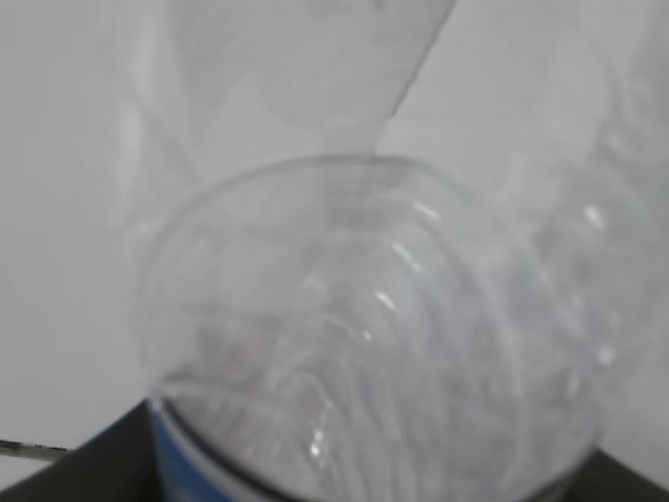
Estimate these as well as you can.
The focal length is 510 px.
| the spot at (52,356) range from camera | 23 cm |
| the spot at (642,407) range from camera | 17 cm |
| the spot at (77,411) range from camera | 23 cm |
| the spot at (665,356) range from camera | 17 cm |
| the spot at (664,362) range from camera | 17 cm |
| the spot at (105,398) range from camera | 23 cm |
